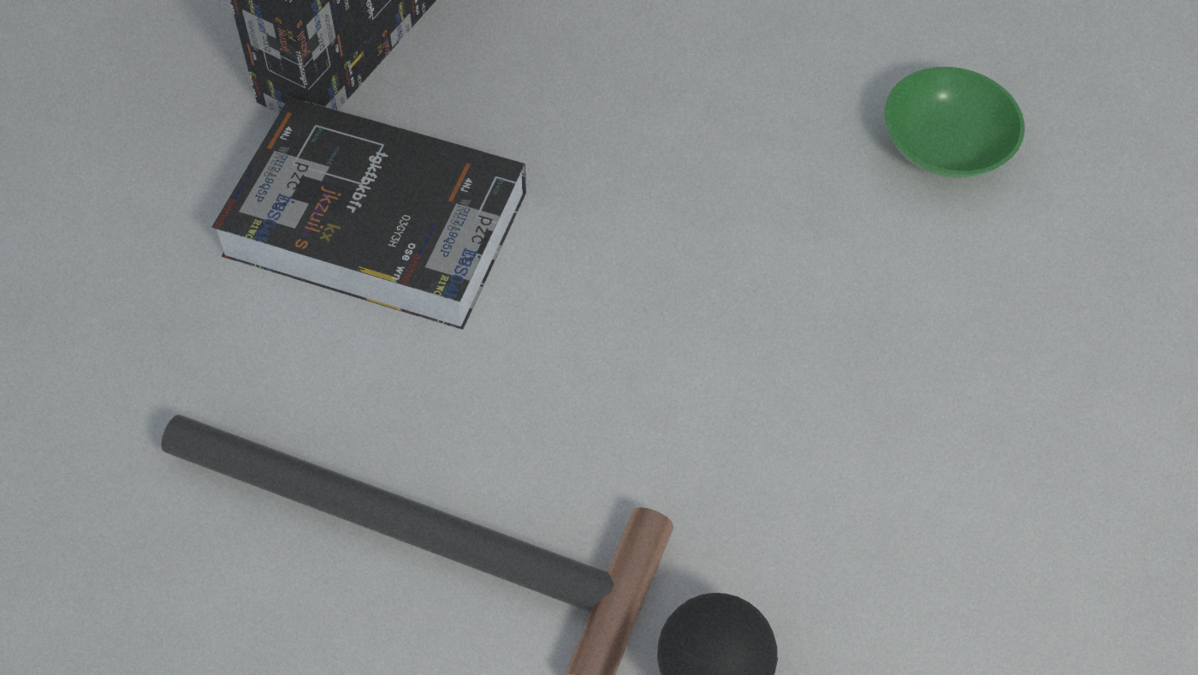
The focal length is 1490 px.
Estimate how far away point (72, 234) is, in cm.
101.2
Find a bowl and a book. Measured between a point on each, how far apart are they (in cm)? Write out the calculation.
Bowl: at (953, 122), depth: about 107.5 cm
Book: at (373, 212), depth: about 98.5 cm
Offset in the image plane: about 41.1 cm
Depth offset = 107.5 - 98.5 = 9.0 cm
Total distance = sqrt(offset in the image plane^2 + depth offset^2) = sqrt(41.1^2 + 9.0^2) = 42.1 cm
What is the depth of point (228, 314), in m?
0.980
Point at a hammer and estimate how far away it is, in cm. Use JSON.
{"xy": [453, 536], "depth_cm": 87.2}
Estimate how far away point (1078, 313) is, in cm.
99.4
